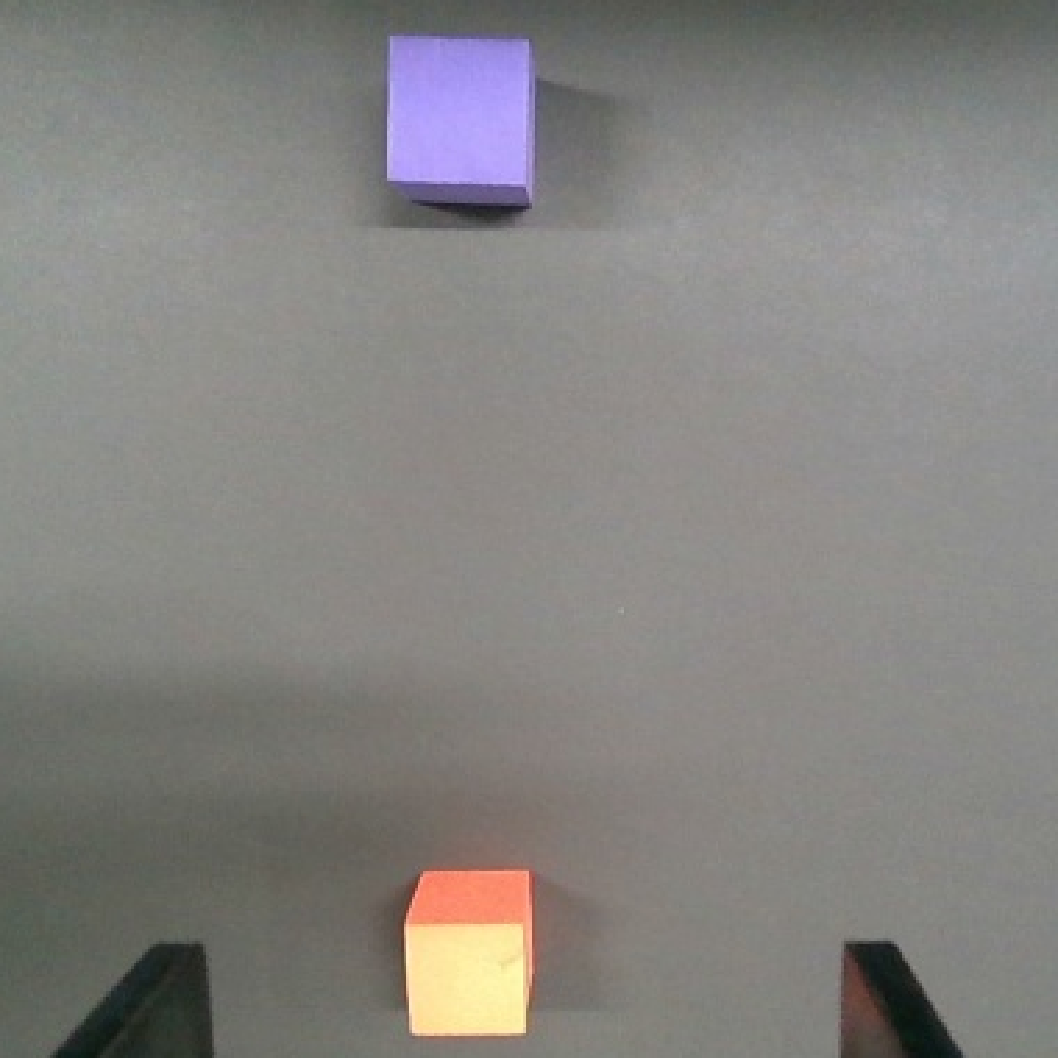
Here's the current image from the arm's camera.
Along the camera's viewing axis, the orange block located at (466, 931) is 543 mm out.
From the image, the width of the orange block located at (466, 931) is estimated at 63 mm.
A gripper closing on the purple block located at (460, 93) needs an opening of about 63 mm.
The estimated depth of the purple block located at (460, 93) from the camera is 462 mm.
